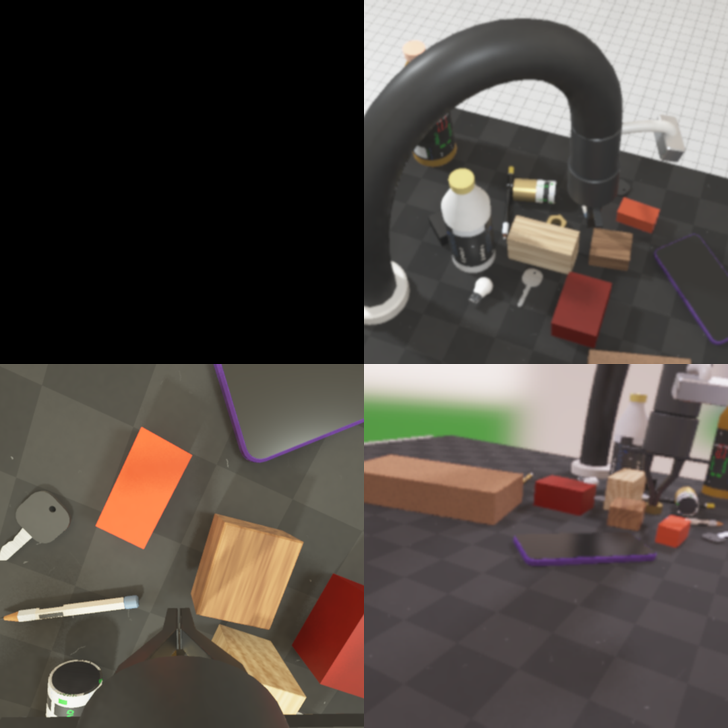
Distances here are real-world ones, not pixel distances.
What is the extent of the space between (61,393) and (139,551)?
0.320ft

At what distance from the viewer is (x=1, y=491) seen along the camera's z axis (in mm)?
163

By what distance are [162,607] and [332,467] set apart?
13.6cm

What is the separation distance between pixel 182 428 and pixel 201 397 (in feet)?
0.062

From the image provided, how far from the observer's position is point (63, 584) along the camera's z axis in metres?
0.181

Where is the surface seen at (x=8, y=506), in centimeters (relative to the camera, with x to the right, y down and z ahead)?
(-10.3, -2.3, 16.5)

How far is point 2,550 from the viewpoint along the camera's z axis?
16.9 cm

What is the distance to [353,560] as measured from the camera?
0.193 m

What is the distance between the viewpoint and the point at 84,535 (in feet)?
0.570

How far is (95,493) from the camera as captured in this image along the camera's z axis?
0.167 meters

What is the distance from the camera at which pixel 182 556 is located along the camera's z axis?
18.3 cm

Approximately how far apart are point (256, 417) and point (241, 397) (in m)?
0.013

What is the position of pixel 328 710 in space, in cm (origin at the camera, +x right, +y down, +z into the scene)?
(11.3, 12.7, 22.7)

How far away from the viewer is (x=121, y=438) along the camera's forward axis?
6.31 inches

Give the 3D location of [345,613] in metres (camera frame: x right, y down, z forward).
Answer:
(0.096, 0.040, 0.172)

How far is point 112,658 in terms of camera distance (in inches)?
7.84

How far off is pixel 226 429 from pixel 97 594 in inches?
5.05
